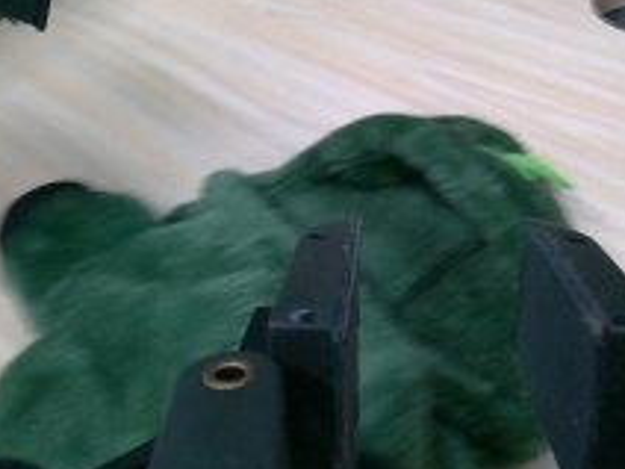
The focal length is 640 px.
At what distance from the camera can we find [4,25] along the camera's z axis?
371 millimetres

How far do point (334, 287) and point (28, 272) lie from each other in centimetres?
14.6

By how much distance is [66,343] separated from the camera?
17.6 cm

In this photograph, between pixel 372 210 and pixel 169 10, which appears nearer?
pixel 372 210

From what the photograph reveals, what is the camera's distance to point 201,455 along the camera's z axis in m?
0.06

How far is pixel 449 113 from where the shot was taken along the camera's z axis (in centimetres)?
26.5

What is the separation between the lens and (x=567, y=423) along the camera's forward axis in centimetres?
7.8

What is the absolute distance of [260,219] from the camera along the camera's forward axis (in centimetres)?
19.2

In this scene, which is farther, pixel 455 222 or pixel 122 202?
pixel 122 202

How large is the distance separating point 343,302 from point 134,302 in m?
0.11

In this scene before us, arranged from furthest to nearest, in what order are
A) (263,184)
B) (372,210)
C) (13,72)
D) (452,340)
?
1. (13,72)
2. (263,184)
3. (372,210)
4. (452,340)

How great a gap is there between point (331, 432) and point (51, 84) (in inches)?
11.85

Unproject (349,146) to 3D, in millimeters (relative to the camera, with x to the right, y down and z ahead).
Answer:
(12, -28, 205)

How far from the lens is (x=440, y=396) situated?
155 millimetres

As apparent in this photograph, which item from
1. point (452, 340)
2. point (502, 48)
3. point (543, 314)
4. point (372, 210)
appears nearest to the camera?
point (543, 314)

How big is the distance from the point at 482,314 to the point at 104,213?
118mm

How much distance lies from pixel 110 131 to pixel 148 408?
0.565 ft

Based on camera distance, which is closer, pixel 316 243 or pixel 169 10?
pixel 316 243

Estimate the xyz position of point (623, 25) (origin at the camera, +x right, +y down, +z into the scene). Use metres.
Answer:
(0.146, -0.098, 0.285)

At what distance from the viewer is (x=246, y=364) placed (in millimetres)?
72

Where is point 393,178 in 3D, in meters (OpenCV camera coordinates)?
(0.026, -0.018, 0.200)

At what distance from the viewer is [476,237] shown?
0.18 metres

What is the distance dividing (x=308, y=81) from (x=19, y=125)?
0.449 feet
